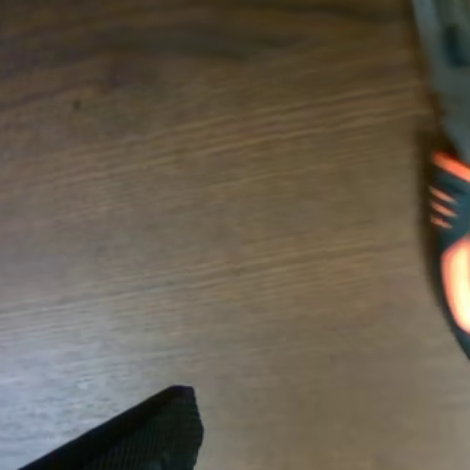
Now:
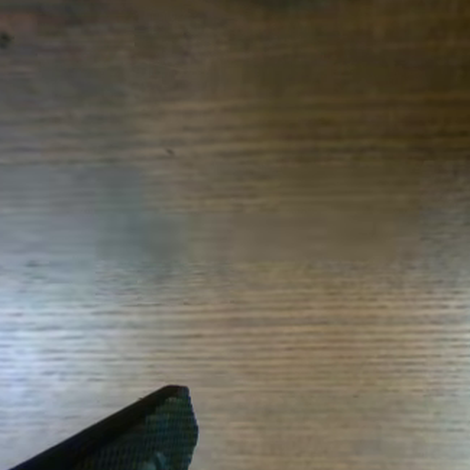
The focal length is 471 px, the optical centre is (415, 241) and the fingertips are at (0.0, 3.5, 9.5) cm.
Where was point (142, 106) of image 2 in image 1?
[159, 131]
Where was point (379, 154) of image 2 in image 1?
[312, 139]
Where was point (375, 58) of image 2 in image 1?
[298, 80]
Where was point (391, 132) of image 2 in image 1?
[316, 123]
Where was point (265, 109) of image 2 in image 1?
[237, 121]
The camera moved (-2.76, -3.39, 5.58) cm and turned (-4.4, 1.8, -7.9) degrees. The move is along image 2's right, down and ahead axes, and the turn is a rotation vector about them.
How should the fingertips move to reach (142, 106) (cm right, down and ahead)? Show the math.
In image 1: (159, 131)
Lens distortion: small
With the camera's turn undone = (159, 131) rotated by (4.4, -1.8, 7.9) degrees = (154, 53)
Parallax in y = 53 − 106 = -53 px
Pixels from centre = 53 − 241 = -188 px
Depth = (focal length × move down − pixels from centre × move ahead) / parallax = (471 × (-3.39) − (-188) × 5.58) / (-53) = (-1596.69 − (-1049.04)) / (-53) = -547.65 / (-53) = 10.3 cm
Right of the camera = (x − centre x) × depth / focal length = (142 − 415) × 10.3 / 471 = -6.0 cm
Down from the camera = (y − centre y) × depth / focal length = (106 − 241) × 10.3 / 471 = -3.0 cm
Offset = (right, down, depth) − fingertips = (-6.0, -3.0, 10.3) − (0.0, 3.5, 9.5) = (-6.0, -6.5, 0.8) cm
Would closing now pinch that exact spot? no
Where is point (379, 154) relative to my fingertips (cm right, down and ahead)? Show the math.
In image 1: (312, 139)
Lens distortion: small
With the camera's turn undone = (312, 139) rotated by (4.4, -1.8, 7.9) degrees = (312, 85)
Parallax in y = 85 − 154 = -69 px
Pixels from centre = 85 − 241 = -156 px
Depth = (focal length × move down − pixels from centre × move ahead) / parallax = (471 × (-3.39) − (-156) × 5.58) / (-69) = (-1596.69 − (-870.48)) / (-69) = -726.21 / (-69) = 10.5 cm
Right of the camera = (x − centre x) × depth / focal length = (379 − 415) × 10.5 / 471 = -0.8 cm
Down from the camera = (y − centre y) × depth / focal length = (154 − 241) × 10.5 / 471 = -1.9 cm
Offset = (right, down, depth) − fingertips = (-0.8, -1.9, 10.5) − (0.0, 3.5, 9.5) = (-0.8, -5.4, 1.0) cm
Would closing now pinch that exact spot? no
